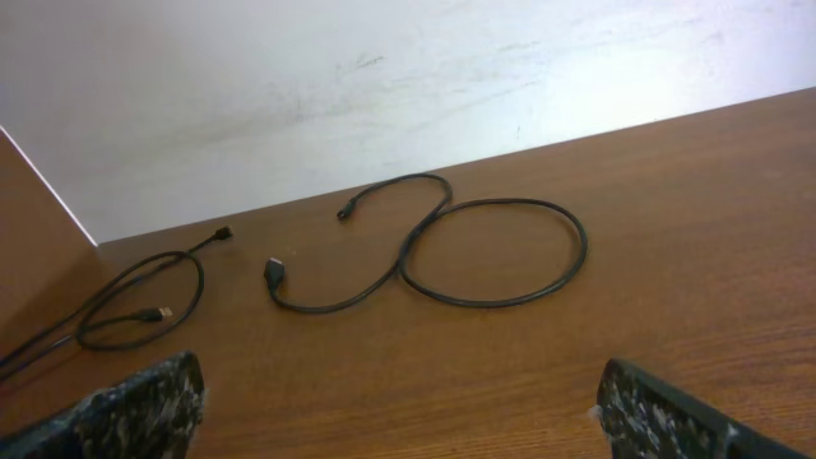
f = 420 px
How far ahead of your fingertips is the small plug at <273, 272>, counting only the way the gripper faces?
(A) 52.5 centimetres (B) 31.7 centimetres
B
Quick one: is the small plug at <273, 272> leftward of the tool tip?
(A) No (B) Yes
B
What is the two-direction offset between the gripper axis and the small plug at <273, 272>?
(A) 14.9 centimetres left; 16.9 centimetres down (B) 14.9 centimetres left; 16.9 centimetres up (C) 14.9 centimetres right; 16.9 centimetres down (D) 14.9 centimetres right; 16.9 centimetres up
A
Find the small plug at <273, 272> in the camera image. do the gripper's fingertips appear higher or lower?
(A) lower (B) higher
A
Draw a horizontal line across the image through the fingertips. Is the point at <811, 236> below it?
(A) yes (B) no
B
